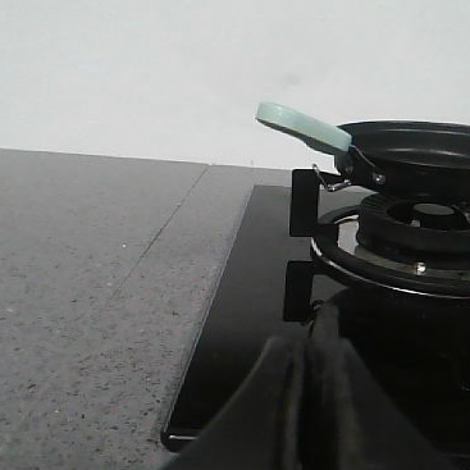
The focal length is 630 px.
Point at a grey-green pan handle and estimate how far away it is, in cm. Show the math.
Location: (327, 138)
Endpoints: (258, 111), (347, 147)
Size in the image = sqrt((347 - 258)^2 + (147 - 111)^2) = 96 px
Actual size: about 5.4 cm
Depth = focal length * actual size / size in the image = 630 * 5.4 / 96 = 35.4 cm
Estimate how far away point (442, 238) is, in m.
0.42
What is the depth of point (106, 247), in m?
0.46
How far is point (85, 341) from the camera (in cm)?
32.8
